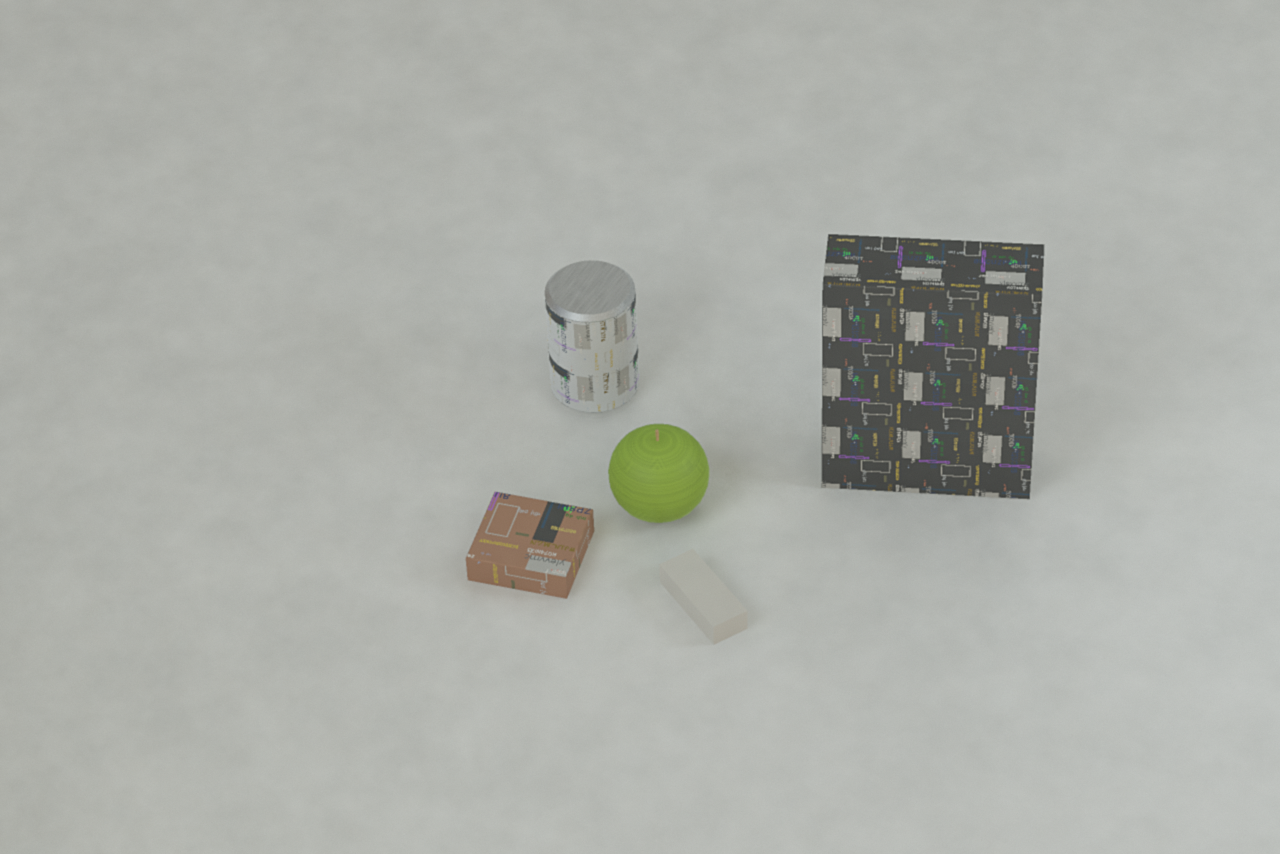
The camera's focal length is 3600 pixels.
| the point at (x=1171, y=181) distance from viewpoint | 316 centimeters. |
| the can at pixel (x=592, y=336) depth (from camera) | 291 centimeters. |
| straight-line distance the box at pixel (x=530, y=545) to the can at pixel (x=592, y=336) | 19 centimeters. |
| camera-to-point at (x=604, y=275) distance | 293 centimeters. |
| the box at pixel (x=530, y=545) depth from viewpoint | 283 centimeters. |
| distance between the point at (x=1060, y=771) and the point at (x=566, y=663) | 39 centimeters. |
